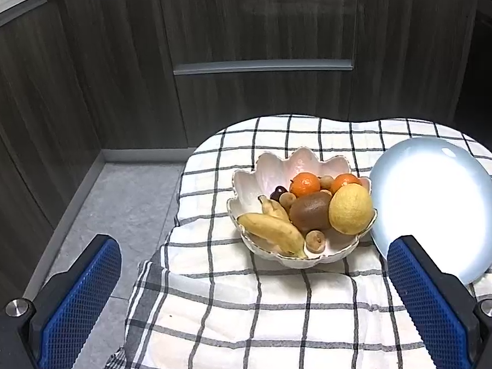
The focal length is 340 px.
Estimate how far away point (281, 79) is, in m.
1.079
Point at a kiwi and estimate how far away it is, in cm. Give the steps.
Pixel: (308, 212)
Edges: (307, 194), (315, 229)
Apparent size = √((315 - 307)² + (229 - 194)²) = 36 px
Actual size ≈ 4.6 cm
Depth = focal length · actual size / apparent size = 340 · 4.6 / 36 = 43.4 cm
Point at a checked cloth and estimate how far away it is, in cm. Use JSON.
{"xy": [250, 368], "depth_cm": 30.1}
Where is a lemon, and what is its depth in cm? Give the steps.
Pixel: (350, 212)
Edges: (351, 183), (351, 235)
Apparent size = 235 - 183 = 52 px
Actual size ≈ 6.2 cm
Depth = focal length · actual size / apparent size = 340 · 6.2 / 52 = 40.5 cm
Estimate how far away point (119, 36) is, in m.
1.005
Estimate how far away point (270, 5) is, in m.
0.935
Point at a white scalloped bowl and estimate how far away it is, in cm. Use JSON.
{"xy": [274, 170], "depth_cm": 50.4}
